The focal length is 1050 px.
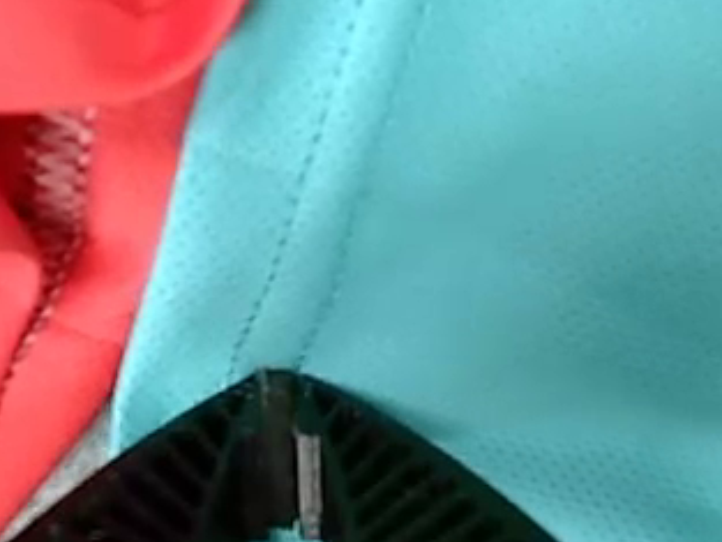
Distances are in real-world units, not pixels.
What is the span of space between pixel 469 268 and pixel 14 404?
0.05m

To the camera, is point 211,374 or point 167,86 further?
point 211,374

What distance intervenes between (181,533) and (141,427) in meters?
0.02

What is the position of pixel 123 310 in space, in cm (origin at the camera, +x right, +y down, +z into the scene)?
(-2.6, 0.4, 11.3)

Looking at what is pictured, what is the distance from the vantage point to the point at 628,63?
10.7 cm

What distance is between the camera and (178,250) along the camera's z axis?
10.9 cm

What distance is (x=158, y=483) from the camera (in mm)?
105

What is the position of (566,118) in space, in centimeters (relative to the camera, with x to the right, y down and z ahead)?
(2.1, -1.6, 11.0)

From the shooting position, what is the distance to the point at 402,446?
11.2 centimetres

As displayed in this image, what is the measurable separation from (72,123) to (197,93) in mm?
12

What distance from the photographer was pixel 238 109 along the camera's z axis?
102 mm

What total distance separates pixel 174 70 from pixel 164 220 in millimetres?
22

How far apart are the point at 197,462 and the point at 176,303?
0.02m

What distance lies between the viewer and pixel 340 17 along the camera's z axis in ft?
0.33

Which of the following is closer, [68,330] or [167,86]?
[167,86]

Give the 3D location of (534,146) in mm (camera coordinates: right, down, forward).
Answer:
(18, -13, 111)

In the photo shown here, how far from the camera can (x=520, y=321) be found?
0.12 metres

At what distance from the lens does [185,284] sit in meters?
0.11

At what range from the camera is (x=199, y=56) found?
3.56 inches

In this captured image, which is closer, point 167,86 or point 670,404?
point 167,86
